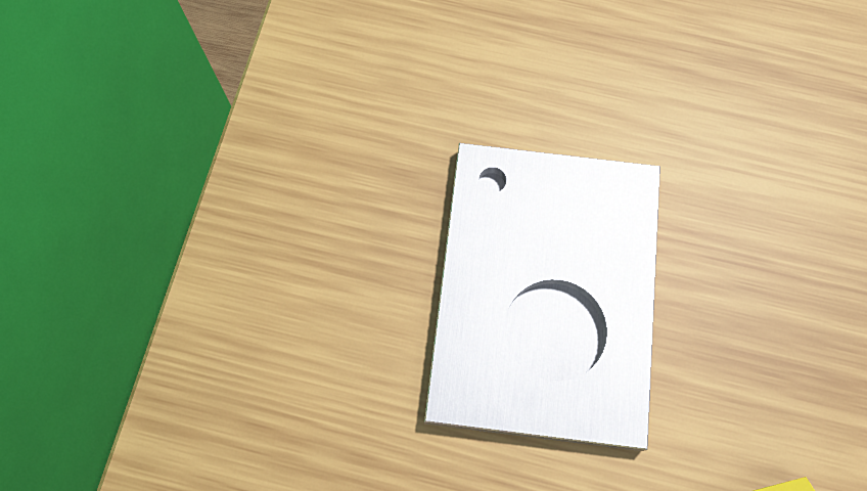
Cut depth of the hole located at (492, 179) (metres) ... 0.007 m
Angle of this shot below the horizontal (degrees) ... 73 degrees
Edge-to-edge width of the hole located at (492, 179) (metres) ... 0.011 m
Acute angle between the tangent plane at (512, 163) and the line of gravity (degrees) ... 90 degrees
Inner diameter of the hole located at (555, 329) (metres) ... 0.039 m
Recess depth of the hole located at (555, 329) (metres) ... 0.007 m
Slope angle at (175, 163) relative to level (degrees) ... 90 degrees
